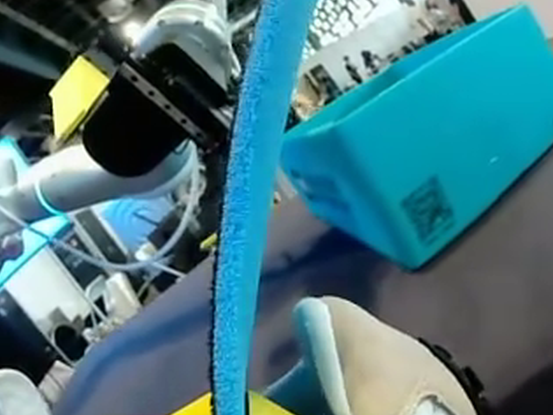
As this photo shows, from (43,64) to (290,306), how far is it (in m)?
6.478

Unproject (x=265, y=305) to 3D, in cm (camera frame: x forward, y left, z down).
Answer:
(43.5, 1.2, 11.7)

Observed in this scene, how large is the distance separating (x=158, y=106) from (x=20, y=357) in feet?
3.109

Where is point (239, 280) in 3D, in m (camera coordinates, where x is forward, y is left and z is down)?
(0.073, 0.007, 0.015)

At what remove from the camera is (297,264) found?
488 millimetres

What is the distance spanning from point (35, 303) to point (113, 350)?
3098 millimetres

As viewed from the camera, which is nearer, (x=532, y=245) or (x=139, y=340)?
(x=532, y=245)

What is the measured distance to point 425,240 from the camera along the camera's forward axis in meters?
0.296

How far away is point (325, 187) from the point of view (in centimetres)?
41.1

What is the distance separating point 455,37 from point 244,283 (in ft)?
1.687

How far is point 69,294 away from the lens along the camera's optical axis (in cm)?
343.9

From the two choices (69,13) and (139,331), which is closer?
(139,331)

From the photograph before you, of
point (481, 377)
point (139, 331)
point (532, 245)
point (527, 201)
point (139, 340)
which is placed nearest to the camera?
point (481, 377)

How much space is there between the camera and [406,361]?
97 mm

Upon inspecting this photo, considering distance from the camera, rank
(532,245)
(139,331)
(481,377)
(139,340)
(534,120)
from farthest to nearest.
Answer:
(139,331)
(139,340)
(534,120)
(532,245)
(481,377)

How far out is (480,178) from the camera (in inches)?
11.77

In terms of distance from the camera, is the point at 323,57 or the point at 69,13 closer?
the point at 69,13

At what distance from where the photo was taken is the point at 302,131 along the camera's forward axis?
62.9cm

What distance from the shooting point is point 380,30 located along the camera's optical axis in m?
6.211

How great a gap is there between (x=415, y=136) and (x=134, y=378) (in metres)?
0.481

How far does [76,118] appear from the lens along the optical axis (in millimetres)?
133

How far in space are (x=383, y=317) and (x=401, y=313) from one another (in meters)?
0.016

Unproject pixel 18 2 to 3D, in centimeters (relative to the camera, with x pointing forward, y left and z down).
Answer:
(380.7, 355.9, -318.1)
